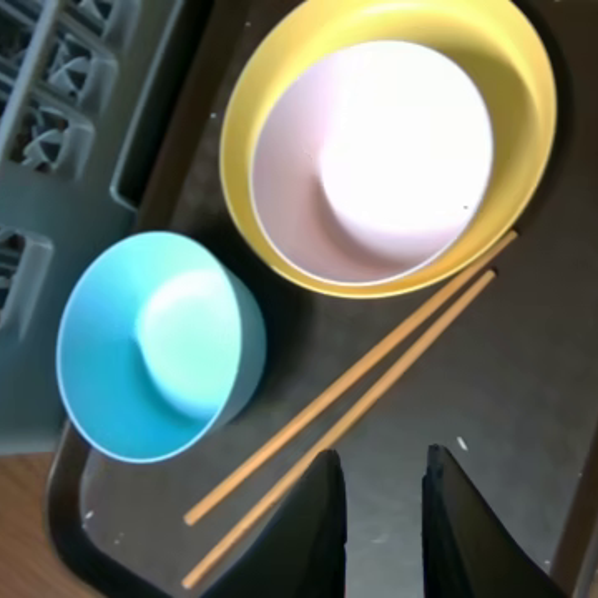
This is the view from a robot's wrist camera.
Query: Relative to the gripper's current aim, how far over and up or down is the round yellow plate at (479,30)? Round it.
Result: Right: 2 inches / up: 3 inches
Query: Side offset from my fingertips to the black tray at (530,381)? Round it.
Result: Right: 3 inches
Query: how much further forward from the jaw tips to the black tray at (530,381)
Round it.
Result: 6 inches
